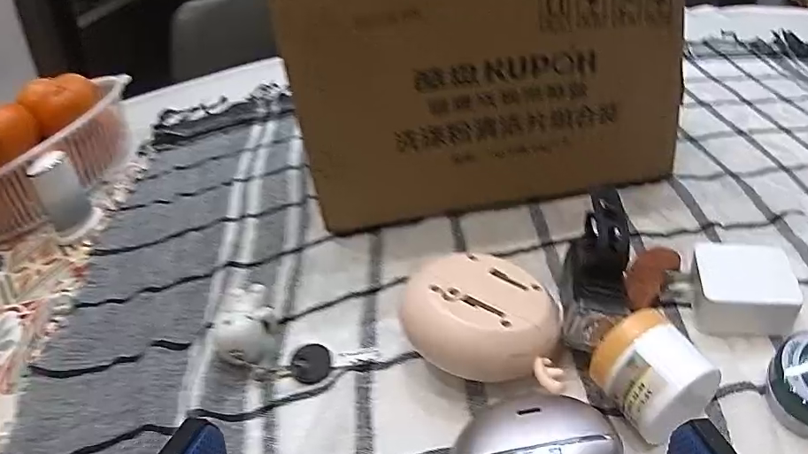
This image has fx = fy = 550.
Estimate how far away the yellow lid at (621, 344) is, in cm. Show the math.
True span: about 3.7 cm
Endpoints: (592, 378), (654, 309)
Span in the image = sqrt((654 - 592)^2 + (378 - 309)^2) = 93 px
Distance = focal length * true span / span in the image = 550 * 3.7 / 93 = 21.9 cm
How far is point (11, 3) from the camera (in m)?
1.152
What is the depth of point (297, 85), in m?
0.267
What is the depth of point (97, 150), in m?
0.457
